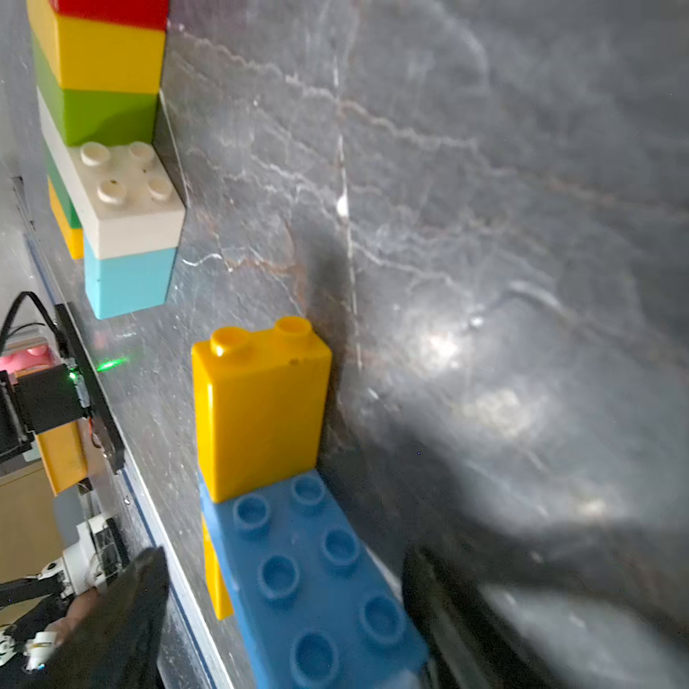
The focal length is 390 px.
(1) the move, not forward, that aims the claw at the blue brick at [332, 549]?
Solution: Right: 1.0 centimeters, then up: 0.4 centimeters.
